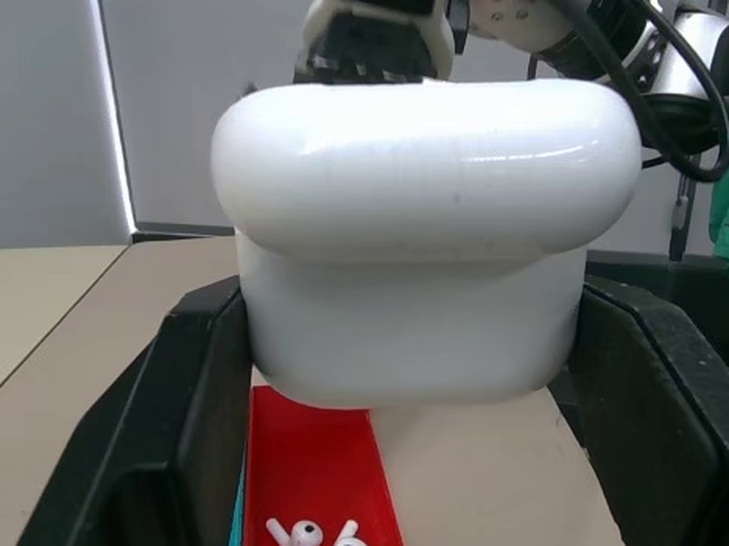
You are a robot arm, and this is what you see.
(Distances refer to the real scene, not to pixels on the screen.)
* **Euclidean distance the spot at (496,255) to the spot at (390,212):** 0.6 in
* **Euclidean distance the spot at (268,344) to the spot at (570,142):** 1.9 in
* **Euclidean distance the spot at (712,35) to the spot at (672,3):** 1.2 in
